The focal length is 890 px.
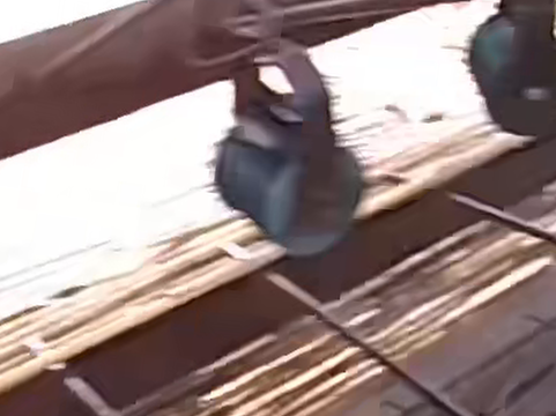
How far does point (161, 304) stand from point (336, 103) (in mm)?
515

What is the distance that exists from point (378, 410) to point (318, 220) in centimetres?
36.8

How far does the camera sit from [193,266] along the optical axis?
678 millimetres

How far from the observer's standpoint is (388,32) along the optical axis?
1.031 m

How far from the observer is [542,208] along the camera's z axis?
111.9 centimetres

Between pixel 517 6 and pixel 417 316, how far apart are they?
605mm

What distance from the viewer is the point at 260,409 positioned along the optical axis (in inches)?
26.54

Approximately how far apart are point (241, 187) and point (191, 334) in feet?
1.599

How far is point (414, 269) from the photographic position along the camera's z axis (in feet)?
3.187

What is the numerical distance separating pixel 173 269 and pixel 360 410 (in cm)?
17.5

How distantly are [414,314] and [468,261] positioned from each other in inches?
3.86

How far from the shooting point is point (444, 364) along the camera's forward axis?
0.735 m

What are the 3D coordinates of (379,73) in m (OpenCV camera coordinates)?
(0.121, -0.160, 1.055)

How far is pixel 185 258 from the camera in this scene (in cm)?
70.8

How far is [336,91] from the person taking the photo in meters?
1.065

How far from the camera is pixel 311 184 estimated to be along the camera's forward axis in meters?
0.331

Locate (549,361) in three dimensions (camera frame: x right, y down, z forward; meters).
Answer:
(0.221, 0.124, 0.735)

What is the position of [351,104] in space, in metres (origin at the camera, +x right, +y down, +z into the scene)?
(0.089, -0.124, 1.062)
